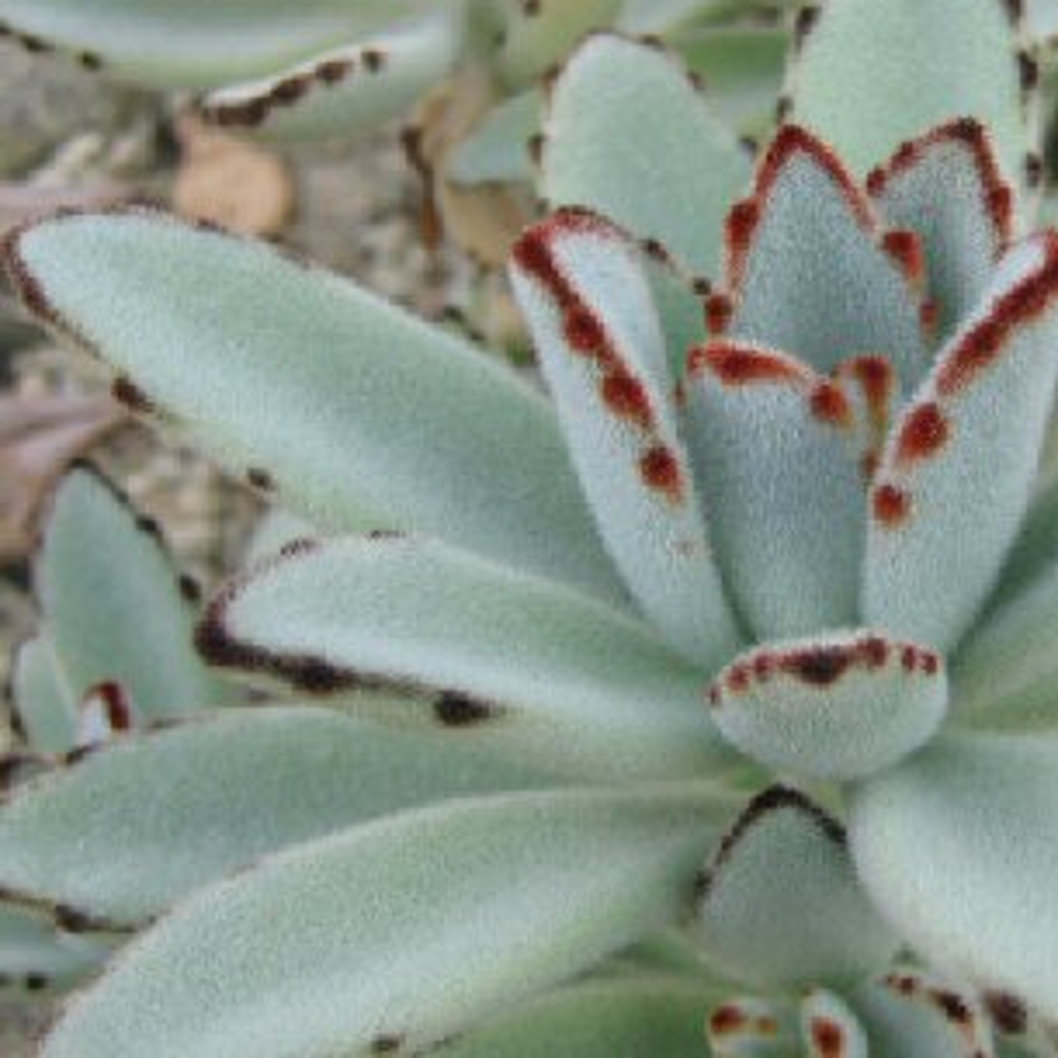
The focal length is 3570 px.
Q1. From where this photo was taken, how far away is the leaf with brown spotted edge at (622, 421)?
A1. 25.6 cm

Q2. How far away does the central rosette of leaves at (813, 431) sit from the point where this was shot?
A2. 26.4 cm

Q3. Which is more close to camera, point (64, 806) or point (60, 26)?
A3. Point (64, 806)

